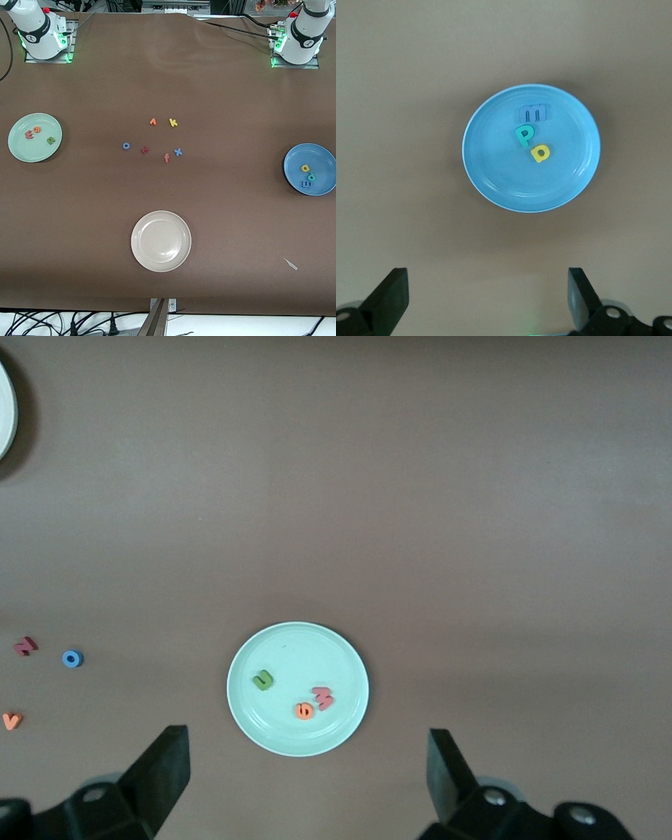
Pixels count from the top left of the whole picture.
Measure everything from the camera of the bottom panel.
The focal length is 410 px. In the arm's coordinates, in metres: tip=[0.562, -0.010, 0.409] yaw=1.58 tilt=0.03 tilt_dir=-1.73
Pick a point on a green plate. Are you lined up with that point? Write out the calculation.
Green plate: at (299, 652)
Where the gripper would land: (335, 599)
Gap right in the picture ≈ -0.053 m
Gap up in the picture ≈ -0.075 m
Picture right, in the arm's axes = (cos(yaw), sin(yaw)) = (cos(1.58), sin(1.58)) = (-0.009, 1.000)
Picture up, in the arm's axes = (-sin(yaw), cos(yaw)) = (-1.000, -0.009)
Move = gap right × picture right + gap up × picture up = -0.053 × (-0.009, 1.000) + (-0.075) × (-1.000, -0.009) = (0.075, -0.052) m
Goal = tip + move = (0.562, -0.010) + (0.075, -0.052) = (0.637, -0.062) m
Length of the move = √(0.075² + (-0.052)²) = 0.091 m
Lined up (within 0.02 m)? 0.091 ≥ 0.02, so no
